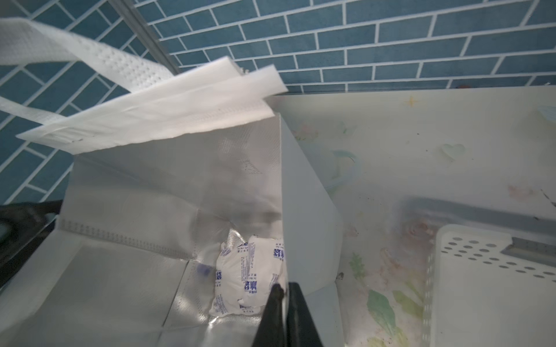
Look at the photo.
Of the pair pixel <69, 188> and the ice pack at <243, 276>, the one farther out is the ice pack at <243, 276>.
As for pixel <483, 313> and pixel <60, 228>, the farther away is pixel <483, 313>.
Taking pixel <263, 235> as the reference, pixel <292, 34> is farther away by 12 cm.
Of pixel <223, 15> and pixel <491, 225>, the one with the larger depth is pixel <223, 15>.
